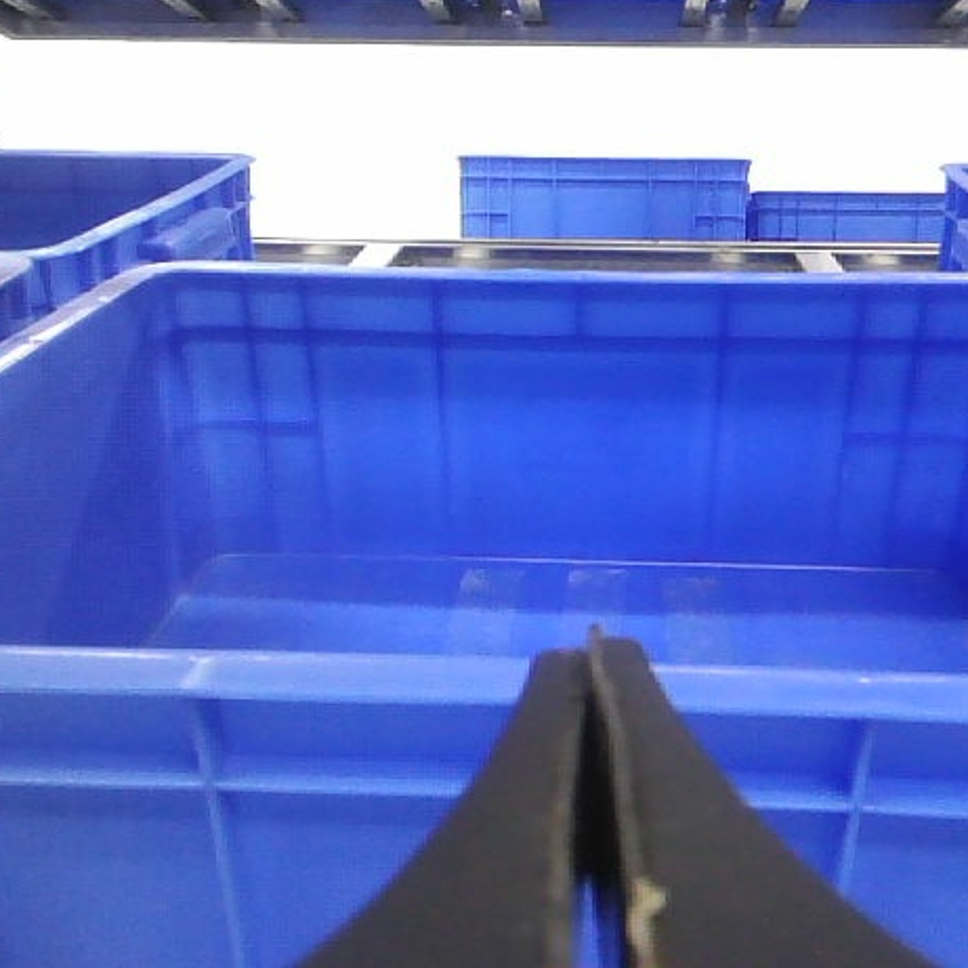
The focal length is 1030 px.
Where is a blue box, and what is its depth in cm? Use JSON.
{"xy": [777, 213], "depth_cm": 189.1}
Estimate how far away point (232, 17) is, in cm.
206.9
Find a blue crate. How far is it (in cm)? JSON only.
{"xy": [517, 196], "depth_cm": 154.5}
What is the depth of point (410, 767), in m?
0.225
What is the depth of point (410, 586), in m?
0.537
